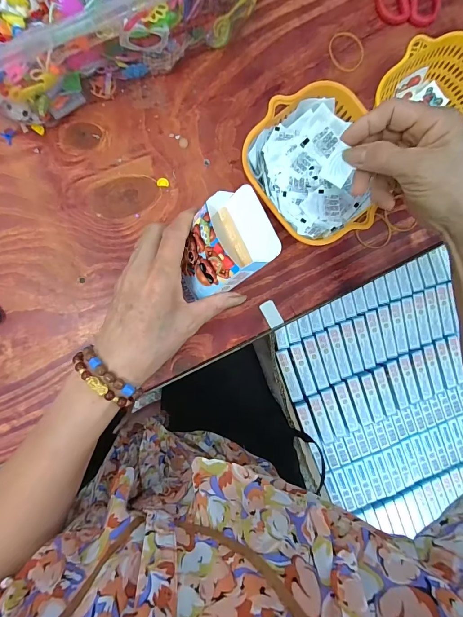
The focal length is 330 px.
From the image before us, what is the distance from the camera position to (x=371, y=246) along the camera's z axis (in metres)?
0.394

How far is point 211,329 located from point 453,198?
256 millimetres

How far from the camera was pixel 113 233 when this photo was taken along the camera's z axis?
0.367 metres

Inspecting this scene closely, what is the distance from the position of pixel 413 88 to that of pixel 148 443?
53.2cm

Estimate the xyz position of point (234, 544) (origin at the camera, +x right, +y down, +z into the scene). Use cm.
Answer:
(0.2, 16.2, 22.4)

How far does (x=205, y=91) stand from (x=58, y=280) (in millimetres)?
270

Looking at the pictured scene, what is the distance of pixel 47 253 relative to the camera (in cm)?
36.2

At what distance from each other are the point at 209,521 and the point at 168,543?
0.032m

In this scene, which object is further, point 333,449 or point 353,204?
point 333,449

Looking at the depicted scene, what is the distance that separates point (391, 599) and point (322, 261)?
0.301 meters

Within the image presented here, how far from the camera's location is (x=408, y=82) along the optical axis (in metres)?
0.366

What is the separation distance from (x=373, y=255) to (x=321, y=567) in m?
0.320

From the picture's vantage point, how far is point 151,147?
366 millimetres

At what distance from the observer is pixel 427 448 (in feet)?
2.170

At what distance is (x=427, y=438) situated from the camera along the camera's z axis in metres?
0.661

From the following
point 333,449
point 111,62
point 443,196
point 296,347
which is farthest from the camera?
point 333,449

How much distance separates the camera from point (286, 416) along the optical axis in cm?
50.6

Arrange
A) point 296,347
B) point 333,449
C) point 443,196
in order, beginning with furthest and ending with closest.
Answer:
point 333,449 → point 296,347 → point 443,196

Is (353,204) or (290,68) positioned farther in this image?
(290,68)

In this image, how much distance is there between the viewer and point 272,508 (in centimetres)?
24.6

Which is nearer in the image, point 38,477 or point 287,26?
point 38,477

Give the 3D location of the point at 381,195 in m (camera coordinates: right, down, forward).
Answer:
(0.134, -0.101, 0.292)

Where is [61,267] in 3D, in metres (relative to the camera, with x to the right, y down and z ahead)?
(-0.188, -0.046, 0.362)
